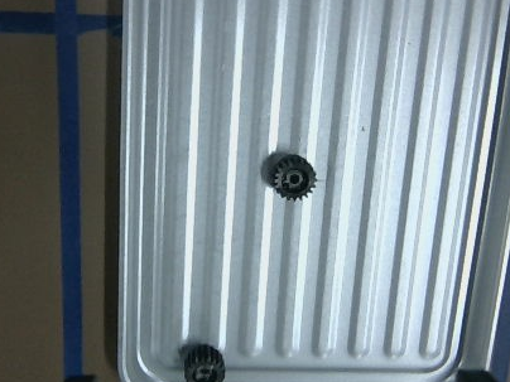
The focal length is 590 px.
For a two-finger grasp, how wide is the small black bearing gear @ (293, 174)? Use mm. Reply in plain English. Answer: The small black bearing gear @ (293, 174) is roughly 23 mm across.
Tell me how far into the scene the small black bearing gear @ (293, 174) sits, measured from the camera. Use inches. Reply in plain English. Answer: Looking through the camera, the small black bearing gear @ (293, 174) is about 11.5 in away.
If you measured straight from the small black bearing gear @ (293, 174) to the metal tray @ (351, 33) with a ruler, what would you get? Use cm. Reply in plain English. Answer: A straight line from the small black bearing gear @ (293, 174) to the metal tray @ (351, 33) would be 7.5 cm long.
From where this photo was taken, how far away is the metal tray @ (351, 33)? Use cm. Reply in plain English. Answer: The estimated depth of the metal tray @ (351, 33) from the camera is 28.6 cm.
